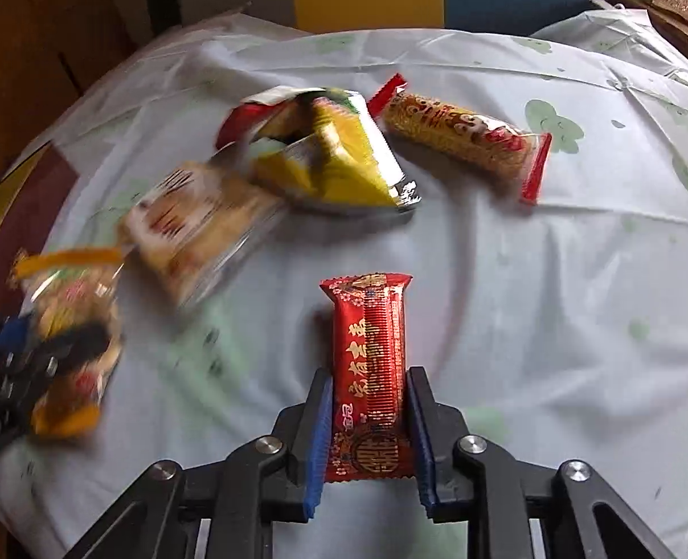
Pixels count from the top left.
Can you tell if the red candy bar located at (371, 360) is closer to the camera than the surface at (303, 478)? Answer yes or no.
No.

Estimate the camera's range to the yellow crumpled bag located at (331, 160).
0.154 m.

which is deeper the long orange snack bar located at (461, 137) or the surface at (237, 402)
The long orange snack bar located at (461, 137).

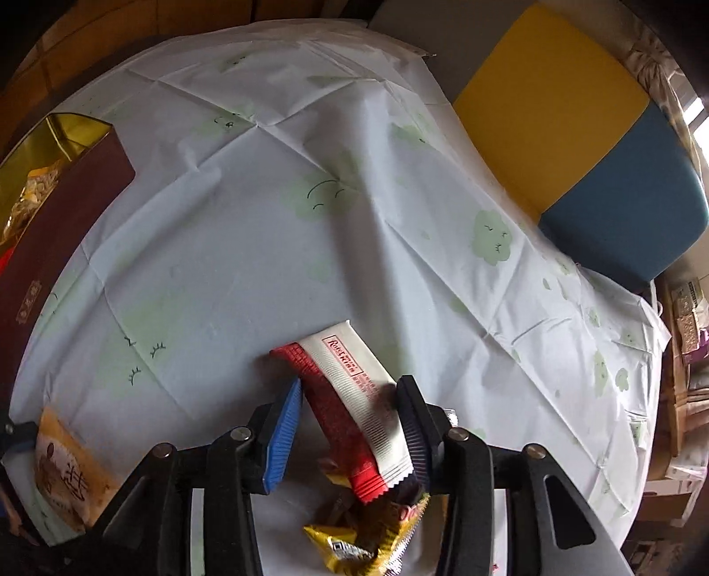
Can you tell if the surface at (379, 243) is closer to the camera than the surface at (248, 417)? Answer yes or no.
No.

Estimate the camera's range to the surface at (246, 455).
0.071 m.

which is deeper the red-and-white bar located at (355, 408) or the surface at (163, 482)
The red-and-white bar located at (355, 408).

